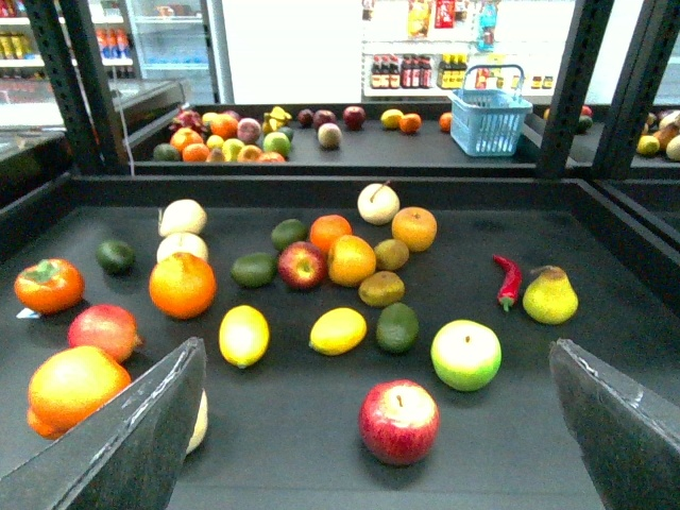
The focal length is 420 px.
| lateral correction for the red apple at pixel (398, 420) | right by 0.054 meters |
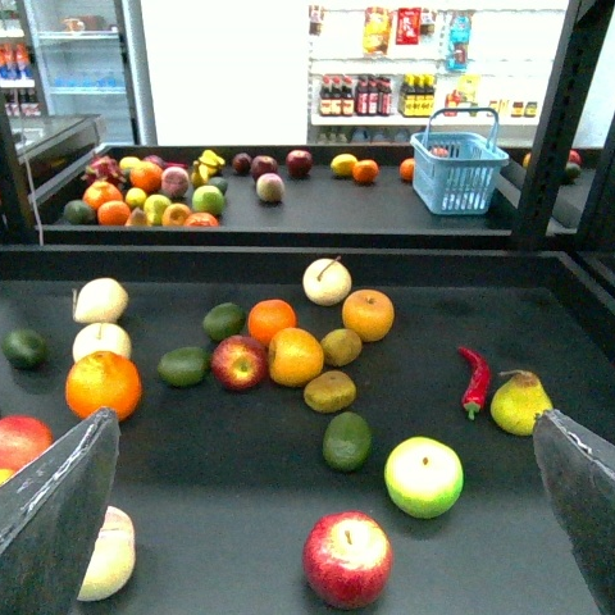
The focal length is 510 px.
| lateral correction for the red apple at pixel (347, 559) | right by 0.050 meters |
